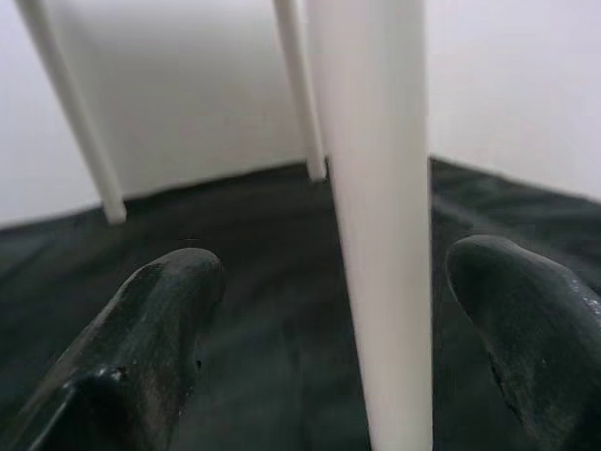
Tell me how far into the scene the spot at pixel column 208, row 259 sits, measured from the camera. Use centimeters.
8.7 cm.
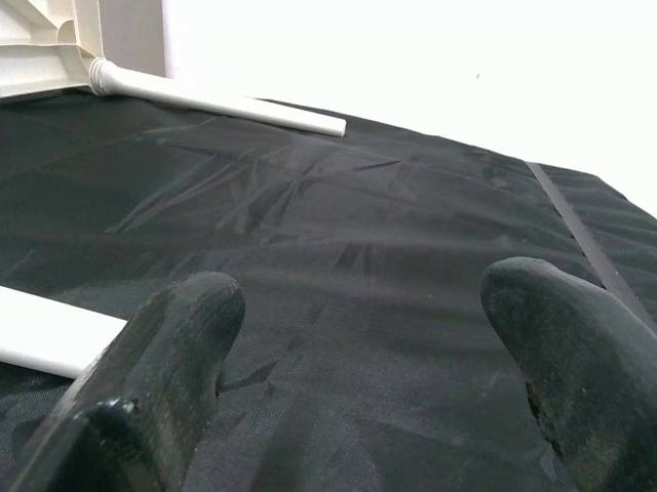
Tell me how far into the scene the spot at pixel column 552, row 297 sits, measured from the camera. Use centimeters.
7.6 cm.
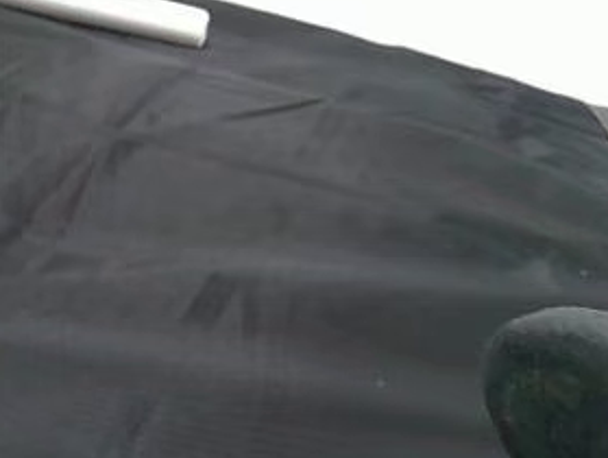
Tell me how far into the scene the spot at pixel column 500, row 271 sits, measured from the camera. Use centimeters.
34.7 cm.
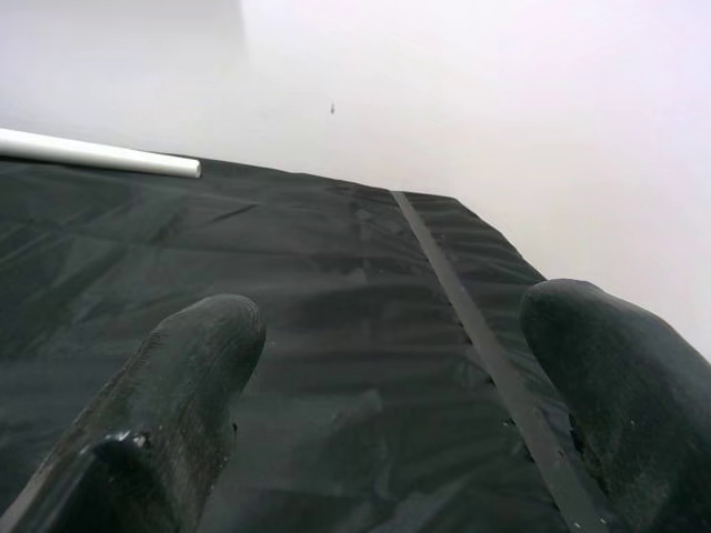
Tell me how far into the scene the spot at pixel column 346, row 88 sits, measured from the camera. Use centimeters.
64.8 cm.
